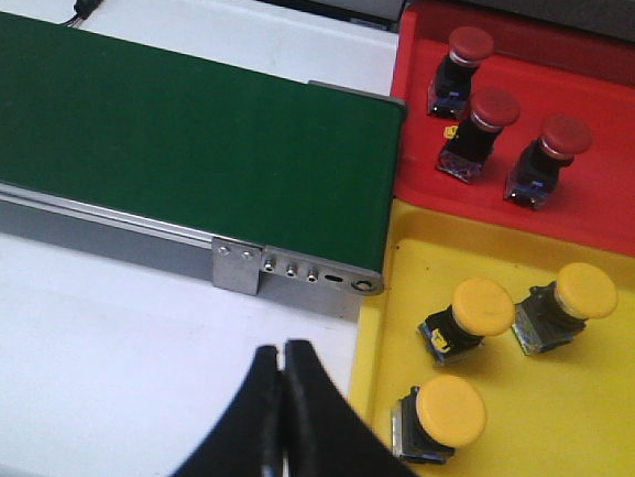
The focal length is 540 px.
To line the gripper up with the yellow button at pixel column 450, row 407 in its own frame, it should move 88 mm right and 118 mm down.
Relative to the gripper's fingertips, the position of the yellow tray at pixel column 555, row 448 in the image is lower.
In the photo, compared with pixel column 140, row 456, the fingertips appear higher.
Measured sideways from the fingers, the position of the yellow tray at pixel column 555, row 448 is 178 mm right.
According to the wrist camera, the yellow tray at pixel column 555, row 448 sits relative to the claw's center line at 186 mm down.
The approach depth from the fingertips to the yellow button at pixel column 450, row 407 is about 146 mm.
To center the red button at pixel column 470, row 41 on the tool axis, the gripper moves 152 mm right and 64 mm up.
